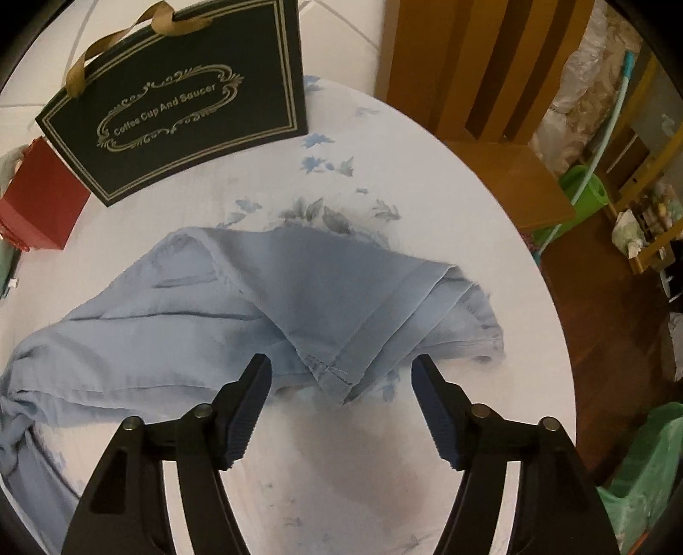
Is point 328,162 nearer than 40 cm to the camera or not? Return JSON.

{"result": true}

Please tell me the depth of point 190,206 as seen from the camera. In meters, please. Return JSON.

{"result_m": 0.232}

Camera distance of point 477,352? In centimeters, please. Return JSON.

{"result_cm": 17.1}

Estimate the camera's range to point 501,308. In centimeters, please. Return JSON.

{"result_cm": 18.8}

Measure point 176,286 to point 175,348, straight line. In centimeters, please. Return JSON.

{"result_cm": 5.5}

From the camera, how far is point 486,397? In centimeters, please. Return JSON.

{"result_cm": 16.3}

